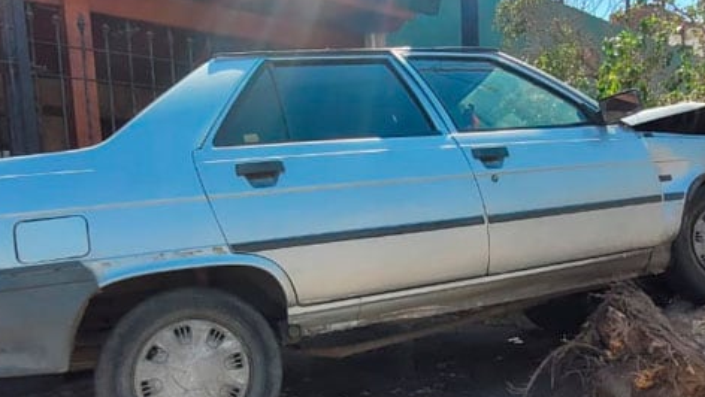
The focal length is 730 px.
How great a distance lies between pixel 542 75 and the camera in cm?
422

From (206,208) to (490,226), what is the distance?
1.36 metres

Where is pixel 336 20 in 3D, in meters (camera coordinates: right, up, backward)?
(-0.14, 1.76, -7.39)

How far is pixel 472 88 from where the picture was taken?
13.2 ft

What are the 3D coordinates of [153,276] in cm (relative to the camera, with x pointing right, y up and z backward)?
(-84, -33, -313)

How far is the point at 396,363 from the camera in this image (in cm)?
490

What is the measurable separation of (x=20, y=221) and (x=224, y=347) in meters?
0.95

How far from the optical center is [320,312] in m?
3.29

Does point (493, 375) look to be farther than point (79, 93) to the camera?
No

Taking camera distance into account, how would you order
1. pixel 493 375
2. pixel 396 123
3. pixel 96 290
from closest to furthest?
pixel 96 290
pixel 396 123
pixel 493 375

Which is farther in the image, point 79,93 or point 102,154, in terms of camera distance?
point 79,93

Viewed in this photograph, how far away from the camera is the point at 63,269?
295cm

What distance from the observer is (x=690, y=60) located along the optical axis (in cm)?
598

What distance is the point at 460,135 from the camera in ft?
12.0

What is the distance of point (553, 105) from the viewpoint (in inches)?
162

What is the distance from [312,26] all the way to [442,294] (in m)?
4.49

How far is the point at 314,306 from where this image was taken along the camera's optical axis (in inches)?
129

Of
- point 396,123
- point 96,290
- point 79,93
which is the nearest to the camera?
point 96,290

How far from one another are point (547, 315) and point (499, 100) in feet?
6.00

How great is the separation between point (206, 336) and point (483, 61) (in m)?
2.17

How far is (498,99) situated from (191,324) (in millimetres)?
2048

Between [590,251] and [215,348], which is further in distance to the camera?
[590,251]

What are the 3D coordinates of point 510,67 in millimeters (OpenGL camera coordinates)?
(910, 750, -4183)
